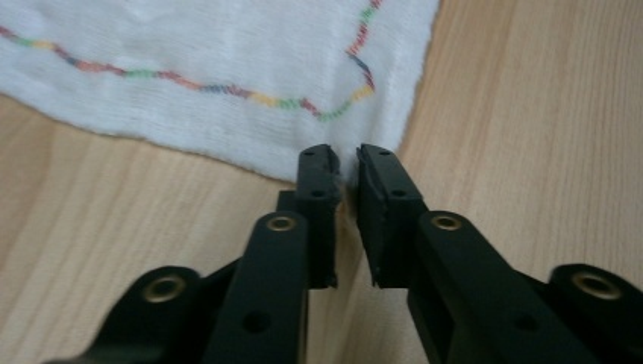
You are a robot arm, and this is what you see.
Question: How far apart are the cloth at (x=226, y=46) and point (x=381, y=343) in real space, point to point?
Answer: 5.4 inches.

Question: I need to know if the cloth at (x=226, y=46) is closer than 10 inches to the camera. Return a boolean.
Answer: True

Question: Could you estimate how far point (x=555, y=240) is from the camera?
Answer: 4.6 inches.

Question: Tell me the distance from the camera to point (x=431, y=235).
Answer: 2.7 inches.

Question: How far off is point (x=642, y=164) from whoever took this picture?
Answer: 5.1 inches.

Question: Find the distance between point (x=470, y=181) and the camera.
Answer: 5.0 inches.

